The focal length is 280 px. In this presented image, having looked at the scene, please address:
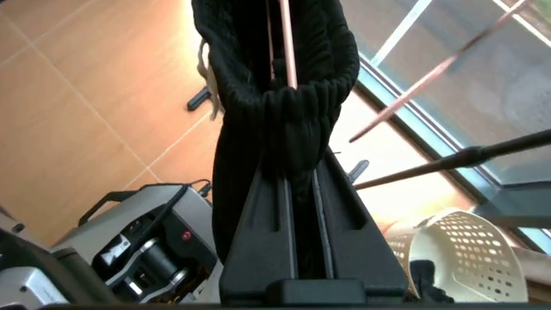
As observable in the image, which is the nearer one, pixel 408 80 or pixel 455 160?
pixel 455 160

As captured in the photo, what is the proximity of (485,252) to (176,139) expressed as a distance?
1315 millimetres

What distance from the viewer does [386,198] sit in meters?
1.269

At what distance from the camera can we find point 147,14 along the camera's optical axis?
1.345m

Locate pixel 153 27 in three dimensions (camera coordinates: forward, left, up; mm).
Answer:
(1333, 581, 611)

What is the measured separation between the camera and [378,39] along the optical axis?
4.349 feet

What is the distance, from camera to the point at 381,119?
1321 mm

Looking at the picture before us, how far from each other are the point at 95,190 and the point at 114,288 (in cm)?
50.6

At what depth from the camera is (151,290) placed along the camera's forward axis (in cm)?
85.2

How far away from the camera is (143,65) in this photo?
4.243ft

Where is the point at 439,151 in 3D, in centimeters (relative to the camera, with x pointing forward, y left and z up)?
(131.4, -79.0, 1.4)

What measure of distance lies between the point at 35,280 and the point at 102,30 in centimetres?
133.2

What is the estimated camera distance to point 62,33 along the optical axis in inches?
50.74

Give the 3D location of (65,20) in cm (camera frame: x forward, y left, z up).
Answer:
(130.3, 99.3, 63.7)

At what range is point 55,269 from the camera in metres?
0.369

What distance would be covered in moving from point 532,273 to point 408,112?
77.9 cm

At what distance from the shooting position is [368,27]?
1321 mm

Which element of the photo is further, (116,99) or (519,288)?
(116,99)

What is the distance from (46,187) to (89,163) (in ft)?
0.626

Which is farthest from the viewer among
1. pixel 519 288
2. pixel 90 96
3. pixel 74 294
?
pixel 90 96

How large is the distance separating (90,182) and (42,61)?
0.617 metres

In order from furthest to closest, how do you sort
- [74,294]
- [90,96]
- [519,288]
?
1. [90,96]
2. [519,288]
3. [74,294]

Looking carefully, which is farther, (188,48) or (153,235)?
(188,48)
